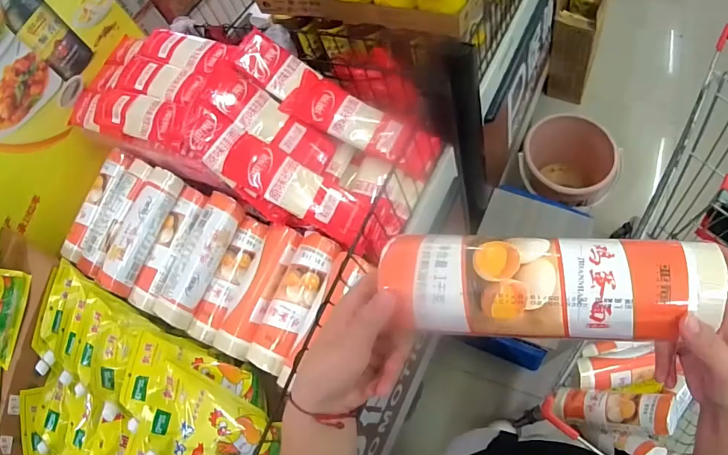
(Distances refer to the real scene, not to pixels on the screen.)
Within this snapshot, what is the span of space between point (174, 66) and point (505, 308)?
0.780 metres

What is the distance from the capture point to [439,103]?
0.859 meters

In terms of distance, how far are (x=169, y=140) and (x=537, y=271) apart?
2.208 ft

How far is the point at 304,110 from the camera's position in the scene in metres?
0.784

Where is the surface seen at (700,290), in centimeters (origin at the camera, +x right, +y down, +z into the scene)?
(21.0, 3.6, 22.9)

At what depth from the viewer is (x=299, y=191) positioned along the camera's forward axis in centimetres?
74.7

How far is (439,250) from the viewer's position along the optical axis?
1.003 feet

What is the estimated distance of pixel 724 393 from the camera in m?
0.234

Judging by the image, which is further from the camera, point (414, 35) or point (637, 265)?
point (414, 35)

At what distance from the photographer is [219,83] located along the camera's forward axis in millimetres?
747

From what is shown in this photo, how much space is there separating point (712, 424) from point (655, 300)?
0.475 ft

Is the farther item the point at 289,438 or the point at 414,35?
the point at 414,35

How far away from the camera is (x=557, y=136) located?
4.773 ft

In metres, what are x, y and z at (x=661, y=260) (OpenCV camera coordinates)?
(0.188, 0.018, 0.247)

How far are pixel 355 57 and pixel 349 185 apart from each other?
274 millimetres

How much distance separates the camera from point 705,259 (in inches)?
9.31

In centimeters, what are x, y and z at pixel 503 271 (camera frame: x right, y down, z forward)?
(8.9, 2.8, 28.5)

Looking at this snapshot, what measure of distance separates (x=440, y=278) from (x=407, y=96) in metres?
0.626

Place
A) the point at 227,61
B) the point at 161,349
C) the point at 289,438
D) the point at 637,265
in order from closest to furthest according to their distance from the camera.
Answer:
the point at 637,265, the point at 289,438, the point at 161,349, the point at 227,61

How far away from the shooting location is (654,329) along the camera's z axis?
0.811ft

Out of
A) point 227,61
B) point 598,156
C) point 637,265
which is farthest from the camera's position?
point 598,156

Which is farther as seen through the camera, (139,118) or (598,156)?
(598,156)

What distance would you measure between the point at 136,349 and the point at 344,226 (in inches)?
16.20
